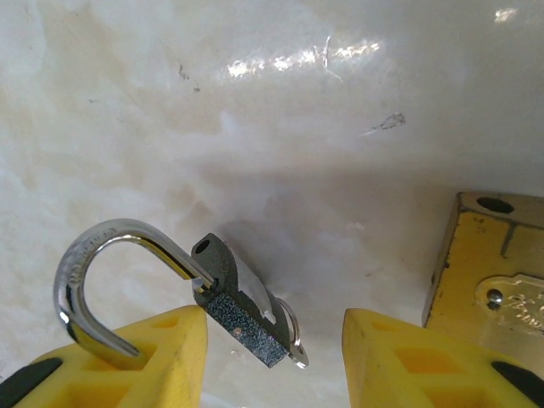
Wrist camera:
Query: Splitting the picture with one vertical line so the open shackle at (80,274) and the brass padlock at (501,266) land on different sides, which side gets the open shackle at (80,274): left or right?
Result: Left.
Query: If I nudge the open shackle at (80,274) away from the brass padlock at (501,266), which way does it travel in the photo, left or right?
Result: Left.
